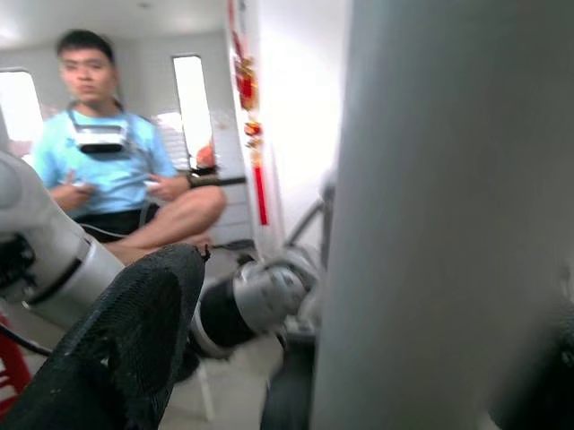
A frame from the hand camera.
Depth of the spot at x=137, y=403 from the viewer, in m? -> It's about 0.067 m away.
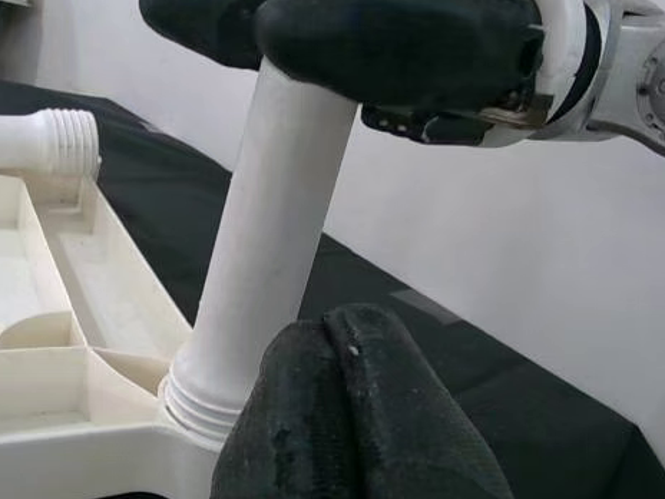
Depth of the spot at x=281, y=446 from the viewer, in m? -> It's about 0.062 m away.
